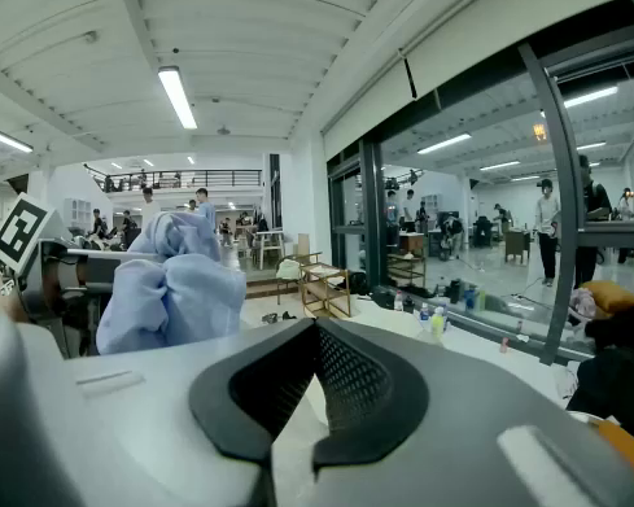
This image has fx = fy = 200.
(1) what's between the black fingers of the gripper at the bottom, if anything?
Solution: nothing, it's empty
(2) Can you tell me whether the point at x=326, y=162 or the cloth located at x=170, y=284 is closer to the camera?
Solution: cloth located at x=170, y=284
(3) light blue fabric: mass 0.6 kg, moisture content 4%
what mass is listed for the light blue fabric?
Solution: the light blue fabric's mass is listed as 0.6 kg.
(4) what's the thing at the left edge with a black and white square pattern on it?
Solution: a printed fiducial marker
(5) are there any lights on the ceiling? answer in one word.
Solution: yes
